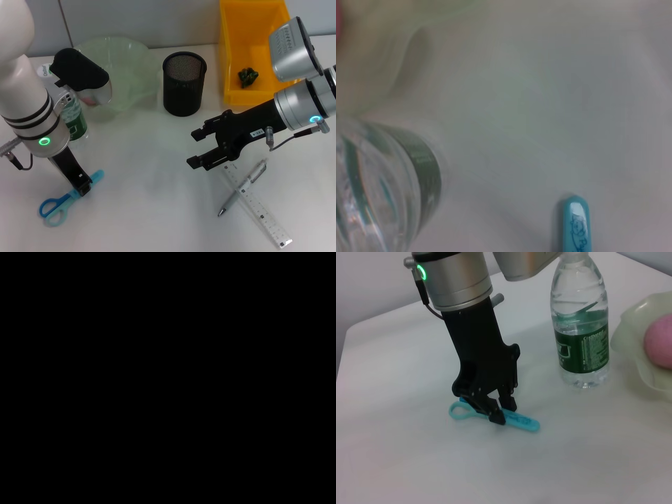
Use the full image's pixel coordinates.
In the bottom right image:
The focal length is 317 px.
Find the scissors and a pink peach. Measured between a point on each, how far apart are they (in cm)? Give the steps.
Scissors: at (517, 420), depth ≈ 36.1 cm
Pink peach: at (662, 341), depth ≈ 35.4 cm
Difference across the image ≈ 18.2 cm
Depth difference = 36.1 - 35.4 = 0.7 cm
Distance = sqrt(difference across the image^2 + depth difference^2) = sqrt(18.2^2 + 0.7^2) = 18.2 cm
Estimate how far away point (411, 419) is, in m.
0.416
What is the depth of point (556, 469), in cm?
31.1
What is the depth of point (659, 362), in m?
0.366
